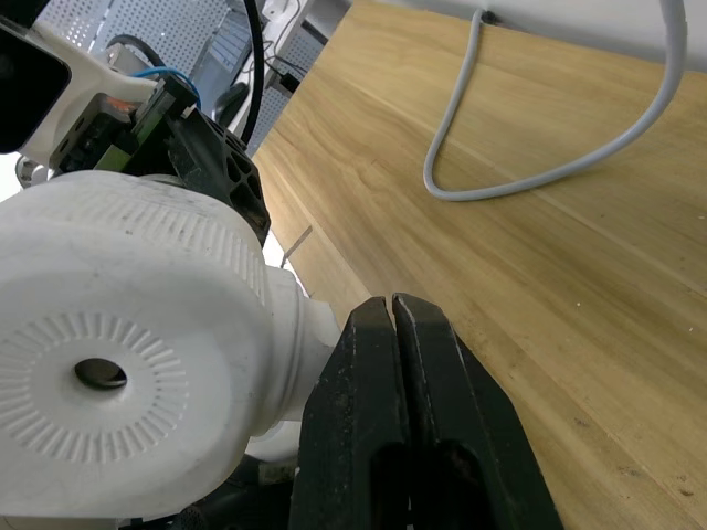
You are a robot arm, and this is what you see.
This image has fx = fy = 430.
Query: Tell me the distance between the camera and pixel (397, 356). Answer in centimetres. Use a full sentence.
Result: Seen from the camera, pixel (397, 356) lies at a depth of 6.9 cm.
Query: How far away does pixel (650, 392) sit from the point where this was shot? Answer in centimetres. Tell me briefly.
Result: The scene depth at pixel (650, 392) is 21.4 cm.
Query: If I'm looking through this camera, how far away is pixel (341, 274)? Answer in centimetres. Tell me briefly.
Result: Pixel (341, 274) lies at roughly 40.5 cm from the camera.
